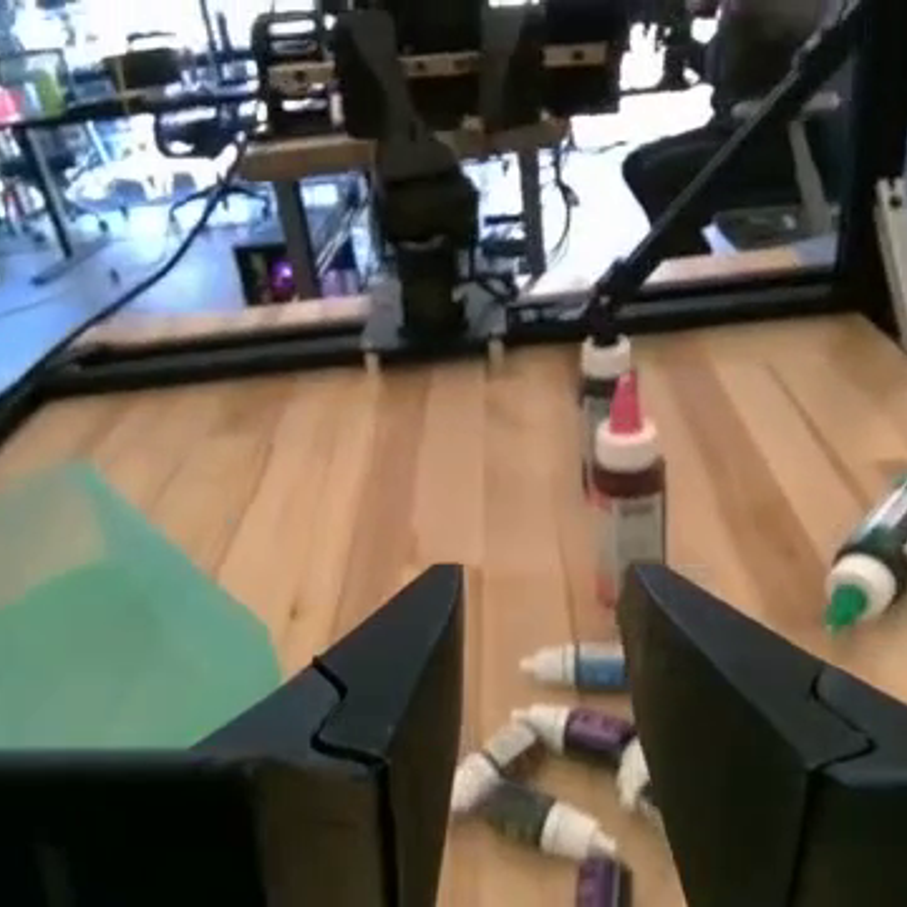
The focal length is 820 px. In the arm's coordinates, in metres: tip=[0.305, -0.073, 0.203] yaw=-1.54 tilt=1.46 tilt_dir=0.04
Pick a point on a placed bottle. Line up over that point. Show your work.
Placed bottle: at (890, 545)
Where the gripper would land: below the image
Error right in the image ≈ 0.169 m
Error up in the image ≈ 0.230 m
Image right, in the arm's axes = (cos(yaw), sin(yaw)) = (cos(-1.54), sin(-1.54)) = (0.031, -1.000)
Image up, in the arm's axes = (-sin(yaw), cos(yaw)) = (1.000, 0.031)
Move = error right × image right + error up × image up = 0.169 × (0.031, -1.000) + 0.230 × (1.000, 0.031) = (0.235, -0.162) m
Target = tip + move = (0.305, -0.073) + (0.235, -0.162) = (0.540, -0.235) m
Length of the move = √(0.235² + (-0.162)²) = 0.285 m
Lined up before the move (within 0.02 m)? 0.285 ≥ 0.02, so no
